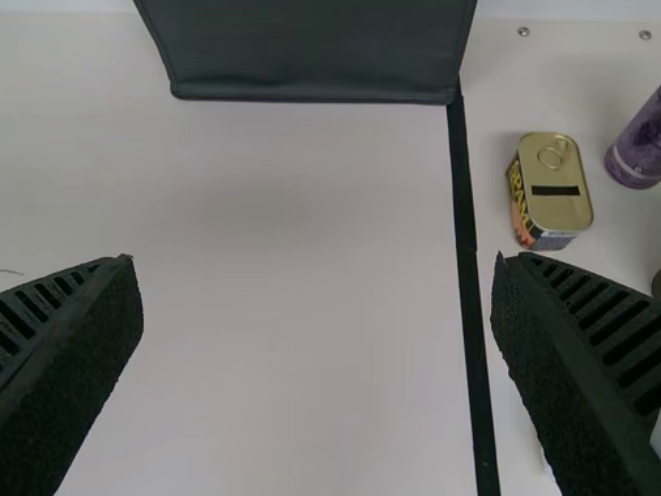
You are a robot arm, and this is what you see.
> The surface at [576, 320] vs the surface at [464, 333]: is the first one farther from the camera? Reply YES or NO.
NO
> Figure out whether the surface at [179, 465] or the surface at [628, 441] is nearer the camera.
surface at [628, 441]
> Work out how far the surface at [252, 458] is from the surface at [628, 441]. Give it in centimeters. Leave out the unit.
37.9
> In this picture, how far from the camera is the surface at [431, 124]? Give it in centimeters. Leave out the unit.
52.3
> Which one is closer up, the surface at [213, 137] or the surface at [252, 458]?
surface at [252, 458]
